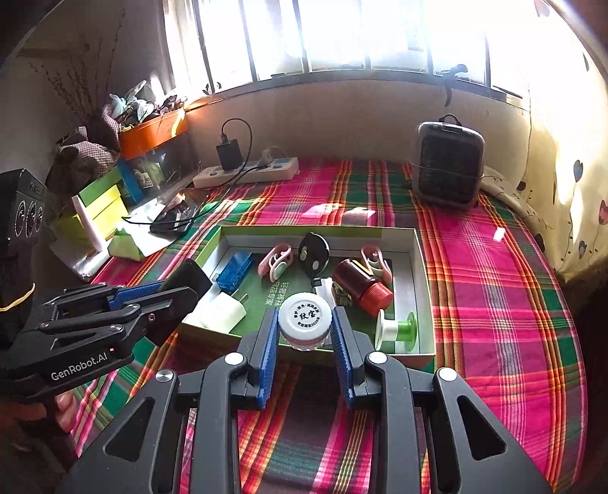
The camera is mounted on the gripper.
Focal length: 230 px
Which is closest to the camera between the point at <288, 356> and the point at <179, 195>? The point at <288, 356>
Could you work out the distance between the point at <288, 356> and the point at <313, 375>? About 2.7 centimetres
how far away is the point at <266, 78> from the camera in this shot About 45.3 centimetres
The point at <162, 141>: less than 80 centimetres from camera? Yes
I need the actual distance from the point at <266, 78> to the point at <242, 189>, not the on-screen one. About 30.3 centimetres
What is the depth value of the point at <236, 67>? About 45.2 centimetres
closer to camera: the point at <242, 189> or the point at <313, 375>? The point at <313, 375>
